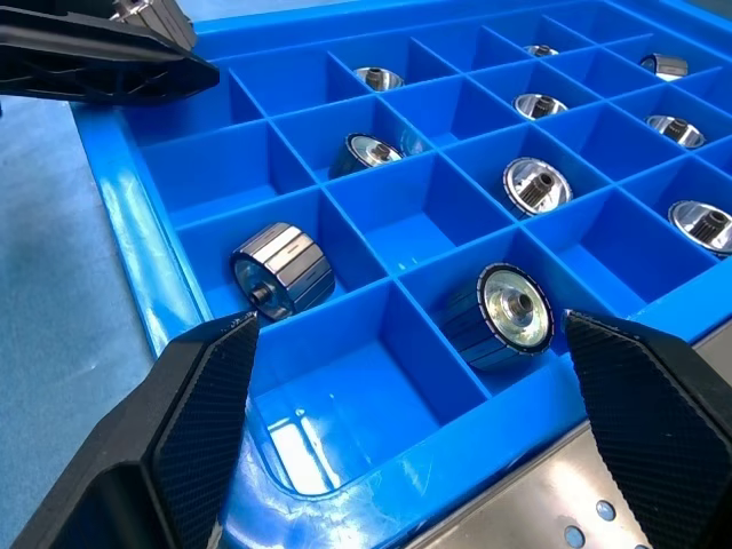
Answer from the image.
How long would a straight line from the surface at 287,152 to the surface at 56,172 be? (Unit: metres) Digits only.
0.140
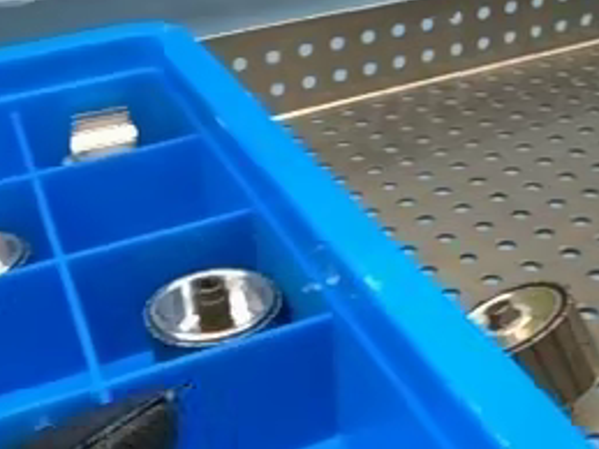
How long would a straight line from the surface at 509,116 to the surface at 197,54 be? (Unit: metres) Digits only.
0.154
